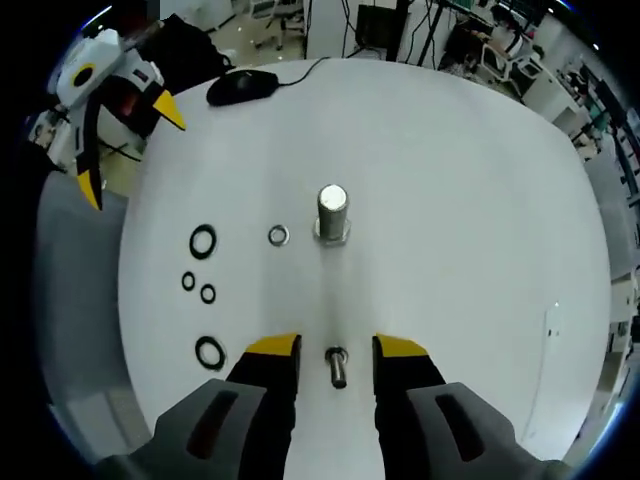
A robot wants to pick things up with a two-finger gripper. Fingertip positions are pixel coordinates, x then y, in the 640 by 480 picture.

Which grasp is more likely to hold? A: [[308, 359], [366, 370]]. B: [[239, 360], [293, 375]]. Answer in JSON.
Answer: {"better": "A", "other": "misses"}

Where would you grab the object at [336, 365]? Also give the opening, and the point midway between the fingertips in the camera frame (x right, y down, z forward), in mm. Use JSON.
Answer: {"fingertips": [[316, 366], [357, 370]], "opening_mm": 29, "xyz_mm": [6, 88, 132]}

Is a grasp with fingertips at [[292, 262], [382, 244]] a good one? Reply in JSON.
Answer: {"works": false, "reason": "misses"}

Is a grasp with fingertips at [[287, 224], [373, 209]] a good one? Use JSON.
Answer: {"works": true}

